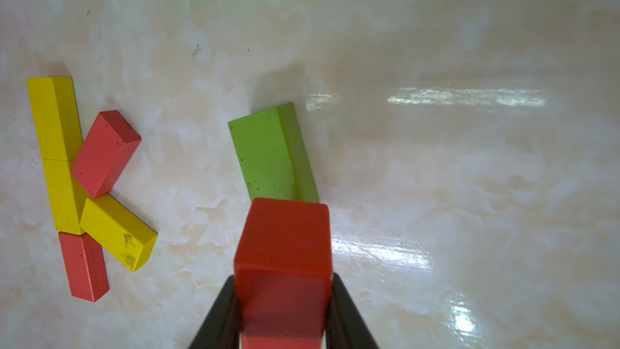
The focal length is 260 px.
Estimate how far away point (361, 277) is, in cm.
16.4
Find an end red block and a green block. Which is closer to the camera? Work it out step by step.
End red block: at (85, 271), depth ≈ 22.8 cm
Green block: at (265, 134), depth ≈ 13.4 cm
Comparison: 13.4 < 22.8
Closer: green block
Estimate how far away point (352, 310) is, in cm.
7.7
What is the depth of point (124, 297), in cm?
24.0
